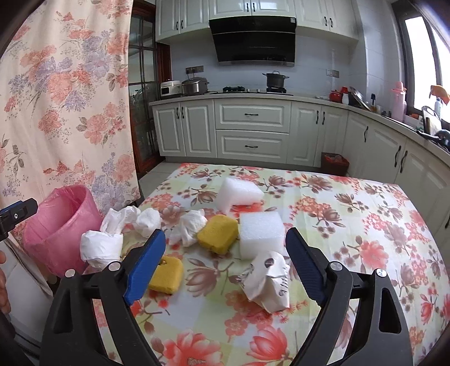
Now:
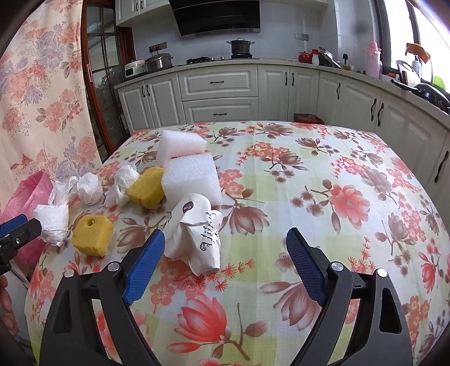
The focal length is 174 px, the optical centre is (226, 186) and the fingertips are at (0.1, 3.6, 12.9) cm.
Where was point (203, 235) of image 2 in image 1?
[282, 285]
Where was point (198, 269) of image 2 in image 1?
[272, 308]
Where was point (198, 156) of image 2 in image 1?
[268, 214]
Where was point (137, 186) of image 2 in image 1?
[208, 233]
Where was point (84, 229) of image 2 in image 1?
[157, 269]
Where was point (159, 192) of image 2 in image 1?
[230, 241]
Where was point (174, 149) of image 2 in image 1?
[237, 198]
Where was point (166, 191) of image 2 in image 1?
[244, 245]
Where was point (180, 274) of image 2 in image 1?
[252, 311]
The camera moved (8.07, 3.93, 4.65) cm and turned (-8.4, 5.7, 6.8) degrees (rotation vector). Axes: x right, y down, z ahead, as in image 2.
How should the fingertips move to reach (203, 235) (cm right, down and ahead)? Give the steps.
Same point in image 1: (282, 285)
Lens distortion: too large to triangulate
Depth by eye ~ 15.1 cm
Right of the camera = (x - centre x) * depth / focal length = (203 - 226) * 15.1 / 174 = -2.0 cm
Down from the camera = (y - centre y) * depth / focal length = (235 - 186) * 15.1 / 174 = 4.3 cm
From the fingertips = (right, down, depth) - fingertips = (-2.0, 4.3, 15.1) - (0.1, 3.6, 12.9) = (-2.1, 0.7, 2.2) cm
Between the fingers? no
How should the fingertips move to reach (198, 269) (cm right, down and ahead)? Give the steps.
Same point in image 1: (272, 308)
Lens distortion: too large to triangulate
Depth by eye ~ 14.8 cm
Right of the camera ~ -2.6 cm
Down from the camera ~ 7.7 cm
From the fingertips = (right, down, depth) - fingertips = (-2.6, 7.7, 14.8) - (0.1, 3.6, 12.9) = (-2.7, 4.1, 1.9) cm
Between the fingers? no
